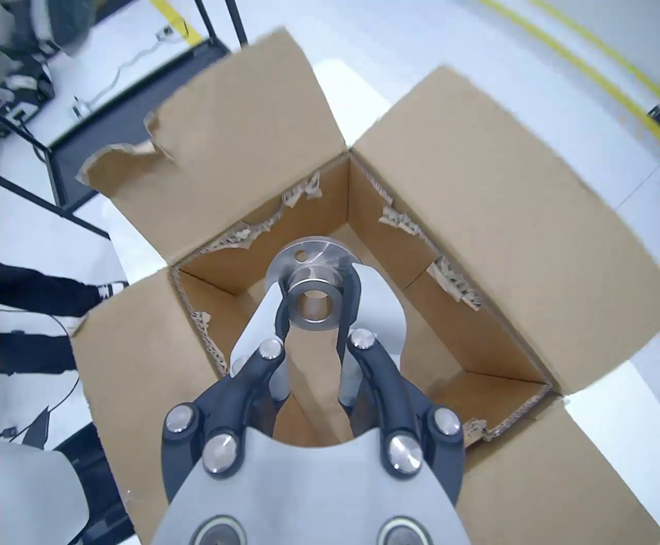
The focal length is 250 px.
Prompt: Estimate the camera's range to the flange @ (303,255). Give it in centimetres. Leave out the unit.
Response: 12.7

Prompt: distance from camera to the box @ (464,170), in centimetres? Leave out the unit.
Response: 24.1

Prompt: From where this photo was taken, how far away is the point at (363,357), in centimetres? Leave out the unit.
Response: 8.1

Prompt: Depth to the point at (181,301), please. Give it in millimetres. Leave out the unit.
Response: 246

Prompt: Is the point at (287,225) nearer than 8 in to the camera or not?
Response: No

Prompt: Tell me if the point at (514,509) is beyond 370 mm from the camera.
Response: No

